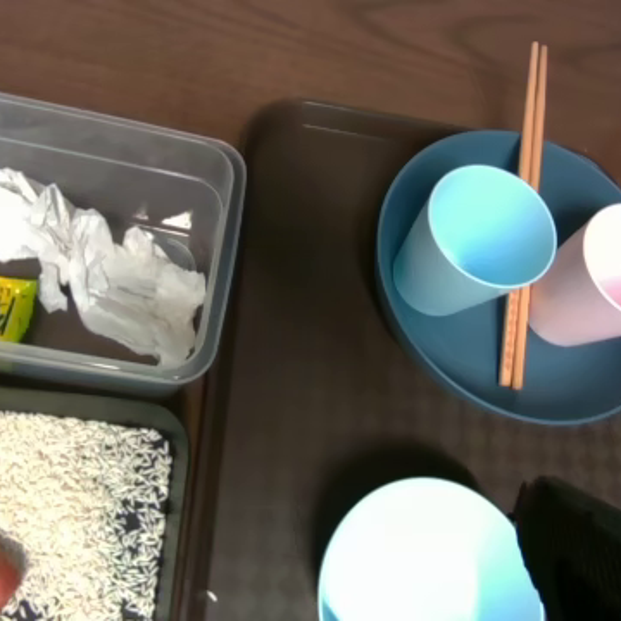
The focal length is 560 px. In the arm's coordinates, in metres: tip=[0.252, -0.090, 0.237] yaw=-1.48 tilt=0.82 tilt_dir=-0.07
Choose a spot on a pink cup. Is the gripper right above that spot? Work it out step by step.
Pink cup: pixel (594, 301)
Going straight down, the gripper lands at: (177, 514)
Error right in the picture ≈ 0.225 m
Error up in the picture ≈ 0.116 m
Picture right, in the arm's axes = (cos(yaw), sin(yaw)) = (cos(-1.48), sin(-1.48)) = (0.091, -0.996)
Picture up, in the arm's axes = (-sin(yaw), cos(yaw)) = (0.996, 0.091)
Move = error right × picture right + error up × picture up = 0.225 × (0.091, -0.996) + 0.116 × (0.996, 0.091) = (0.136, -0.214) m
Target = tip + move = (0.252, -0.090) + (0.136, -0.214) = (0.388, -0.304) m
Length of the move = √(0.136² + (-0.214)²) = 0.254 m
Lined up (within 0.02 m)? 0.254 ≥ 0.02, so no
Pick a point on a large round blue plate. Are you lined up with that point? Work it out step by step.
Large round blue plate: pixel (589, 378)
Going straight down, the gripper lands at: (177, 514)
Error right in the picture ≈ 0.261 m
Error up in the picture ≈ 0.086 m
Picture right, in the arm's axes = (cos(yaw), sin(yaw)) = (cos(-1.48), sin(-1.48)) = (0.091, -0.996)
Picture up, in the arm's axes = (-sin(yaw), cos(yaw)) = (0.996, 0.091)
Move = error right × picture right + error up × picture up = 0.261 × (0.091, -0.996) + 0.086 × (0.996, 0.091) = (0.109, -0.252) m
Target = tip + move = (0.252, -0.090) + (0.109, -0.252) = (0.361, -0.342) m
Length of the move = √(0.109² + (-0.252)²) = 0.275 m
Lined up (within 0.02 m)? 0.275 ≥ 0.02, so no
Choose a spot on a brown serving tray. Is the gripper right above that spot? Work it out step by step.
Brown serving tray: pixel (333, 421)
Going straight down, the gripper lands at: (177, 514)
Error right in the picture ≈ 0.094 m
Error up in the picture ≈ 0.056 m
Picture right, in the arm's axes = (cos(yaw), sin(yaw)) = (cos(-1.48), sin(-1.48)) = (0.091, -0.996)
Picture up, in the arm's axes = (-sin(yaw), cos(yaw)) = (0.996, 0.091)
Move = error right × picture right + error up × picture up = 0.094 × (0.091, -0.996) + 0.056 × (0.996, 0.091) = (0.064, -0.089) m
Target = tip + move = (0.252, -0.090) + (0.064, -0.089) = (0.316, -0.179) m
Length of the move = √(0.064² + (-0.089)²) = 0.110 m
Lined up (within 0.02 m)? 0.110 ≥ 0.02, so no
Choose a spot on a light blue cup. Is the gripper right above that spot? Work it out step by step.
Light blue cup: pixel (478, 249)
Going straight down, the gripper lands at: (177, 514)
Error right in the picture ≈ 0.184 m
Error up in the picture ≈ 0.164 m
Picture right, in the arm's axes = (cos(yaw), sin(yaw)) = (cos(-1.48), sin(-1.48)) = (0.091, -0.996)
Picture up, in the arm's axes = (-sin(yaw), cos(yaw)) = (0.996, 0.091)
Move = error right × picture right + error up × picture up = 0.184 × (0.091, -0.996) + 0.164 × (0.996, 0.091) = (0.180, -0.168) m
Target = tip + move = (0.252, -0.090) + (0.180, -0.168) = (0.432, -0.258) m
Length of the move = √(0.180² + (-0.168)²) = 0.246 m
Lined up (within 0.02 m)? 0.246 ≥ 0.02, so no
